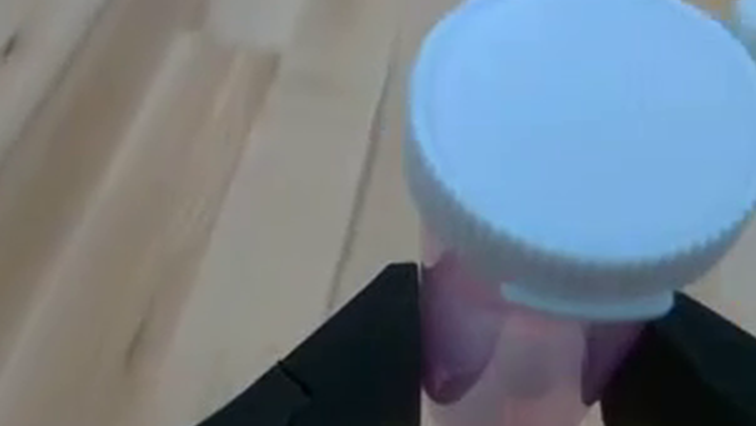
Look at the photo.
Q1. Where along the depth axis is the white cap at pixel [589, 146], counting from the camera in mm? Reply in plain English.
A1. Its depth is about 54 mm.

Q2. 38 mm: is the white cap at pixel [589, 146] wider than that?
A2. No

